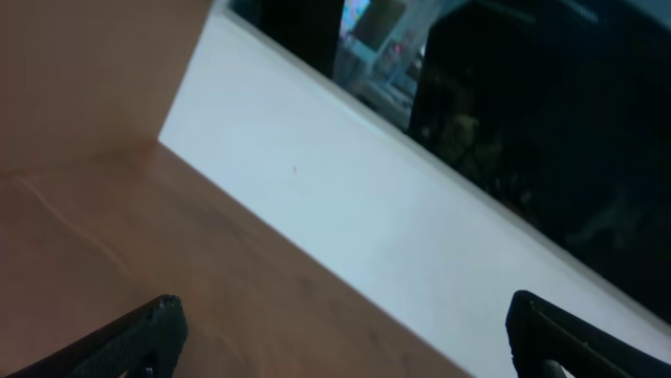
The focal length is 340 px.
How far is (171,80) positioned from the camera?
2.618 ft

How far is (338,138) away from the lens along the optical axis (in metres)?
0.77

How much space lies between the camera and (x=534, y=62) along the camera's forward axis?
686 millimetres

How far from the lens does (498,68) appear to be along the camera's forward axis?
0.70 meters

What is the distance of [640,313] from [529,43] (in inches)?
24.59

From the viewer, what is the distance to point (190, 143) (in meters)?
0.88

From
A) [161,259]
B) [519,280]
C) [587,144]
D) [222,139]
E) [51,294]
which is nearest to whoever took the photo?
[51,294]

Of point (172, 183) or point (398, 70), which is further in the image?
point (172, 183)

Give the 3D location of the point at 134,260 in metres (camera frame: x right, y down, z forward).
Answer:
(-0.353, 0.123, 0.586)

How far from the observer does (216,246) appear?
2.367 feet

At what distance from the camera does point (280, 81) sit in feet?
2.51

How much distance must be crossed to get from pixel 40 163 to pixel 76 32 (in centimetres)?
26.5

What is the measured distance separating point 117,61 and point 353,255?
0.64 meters

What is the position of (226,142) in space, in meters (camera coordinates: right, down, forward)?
(-0.276, -0.119, 0.846)

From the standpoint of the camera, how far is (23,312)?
43.7cm

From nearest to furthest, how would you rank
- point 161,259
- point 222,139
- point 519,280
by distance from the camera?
point 161,259
point 519,280
point 222,139

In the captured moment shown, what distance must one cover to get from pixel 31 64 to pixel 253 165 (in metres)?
0.44

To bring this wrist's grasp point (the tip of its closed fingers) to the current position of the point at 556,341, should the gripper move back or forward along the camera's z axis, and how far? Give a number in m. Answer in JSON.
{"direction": "back", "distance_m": 0.027}

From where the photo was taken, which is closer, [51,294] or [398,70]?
[51,294]

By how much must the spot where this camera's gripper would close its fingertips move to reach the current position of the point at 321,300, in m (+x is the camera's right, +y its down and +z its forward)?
(-0.037, 0.216, 0.672)

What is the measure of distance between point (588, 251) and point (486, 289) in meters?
0.24

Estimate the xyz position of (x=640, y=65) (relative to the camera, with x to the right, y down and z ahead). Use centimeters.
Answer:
(58.1, -23.9, 64.8)

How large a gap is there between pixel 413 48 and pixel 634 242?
0.63 m

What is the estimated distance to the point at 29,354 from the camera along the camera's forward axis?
0.41 meters

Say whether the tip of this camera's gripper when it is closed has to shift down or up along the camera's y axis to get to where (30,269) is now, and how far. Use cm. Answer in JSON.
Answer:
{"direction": "down", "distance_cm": 8.0}

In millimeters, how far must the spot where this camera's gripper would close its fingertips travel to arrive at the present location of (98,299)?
554

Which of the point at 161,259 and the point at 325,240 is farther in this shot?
the point at 325,240
